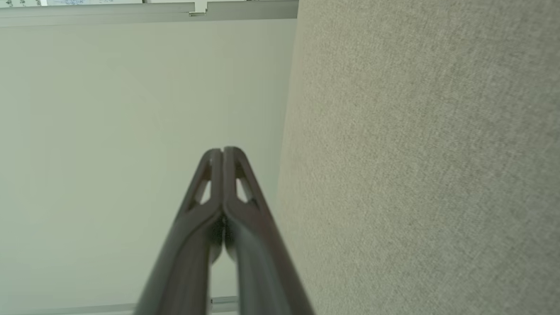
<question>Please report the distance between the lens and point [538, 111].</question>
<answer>15.0 centimetres</answer>
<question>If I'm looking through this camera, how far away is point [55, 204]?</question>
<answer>88.0 centimetres</answer>
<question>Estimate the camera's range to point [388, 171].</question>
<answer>24.6 centimetres</answer>
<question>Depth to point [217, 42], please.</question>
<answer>72.6 centimetres</answer>
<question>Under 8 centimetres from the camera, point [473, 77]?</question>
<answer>No</answer>
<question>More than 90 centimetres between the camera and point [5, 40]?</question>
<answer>No</answer>
